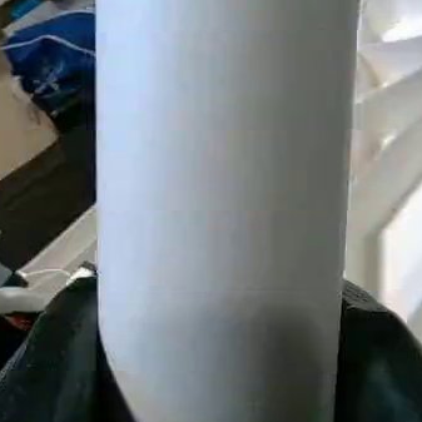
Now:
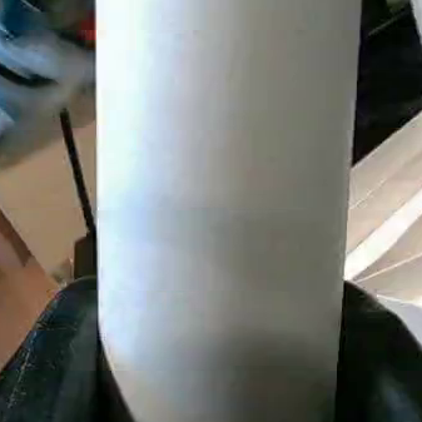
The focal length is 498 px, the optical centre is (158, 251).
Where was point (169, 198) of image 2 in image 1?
moved
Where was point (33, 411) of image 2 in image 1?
on the gripper
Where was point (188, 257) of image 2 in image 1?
moved
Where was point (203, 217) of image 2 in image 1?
moved
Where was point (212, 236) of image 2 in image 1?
moved
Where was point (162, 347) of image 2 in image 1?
moved
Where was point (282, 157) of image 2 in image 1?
moved
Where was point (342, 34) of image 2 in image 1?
on the gripper
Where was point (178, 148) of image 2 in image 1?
moved
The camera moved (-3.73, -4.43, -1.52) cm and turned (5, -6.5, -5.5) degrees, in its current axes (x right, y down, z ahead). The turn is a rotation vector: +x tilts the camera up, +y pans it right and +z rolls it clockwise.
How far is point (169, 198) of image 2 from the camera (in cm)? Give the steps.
Same point in image 1: it moved, so can't triangulate
Depth ≈ 6.5 cm
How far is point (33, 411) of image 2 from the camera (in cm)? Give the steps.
Same point in image 1: it moves with the camera, so can't triangulate
Depth ≈ 6.3 cm
